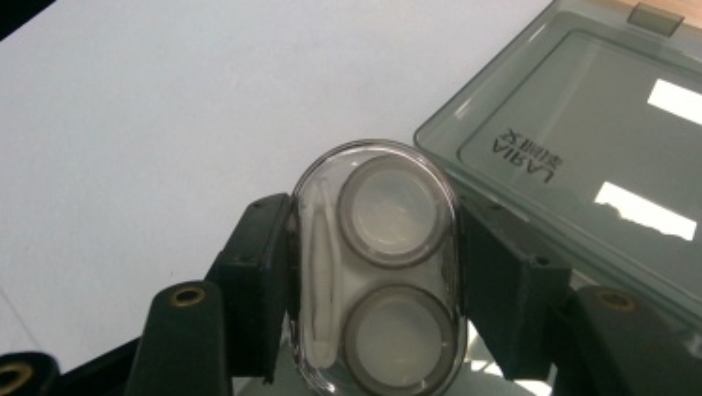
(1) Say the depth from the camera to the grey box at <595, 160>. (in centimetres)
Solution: 17.1 centimetres.
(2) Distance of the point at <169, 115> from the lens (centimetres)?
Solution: The point at <169, 115> sits about 21.7 centimetres away.
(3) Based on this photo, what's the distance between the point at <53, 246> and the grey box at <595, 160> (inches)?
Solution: The distance is about 9.8 inches.
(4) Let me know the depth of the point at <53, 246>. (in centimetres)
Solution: About 18.9 centimetres from the camera.
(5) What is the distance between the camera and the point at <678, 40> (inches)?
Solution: It's roughly 7.7 inches from the lens.
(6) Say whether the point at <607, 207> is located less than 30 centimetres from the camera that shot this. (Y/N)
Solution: Y
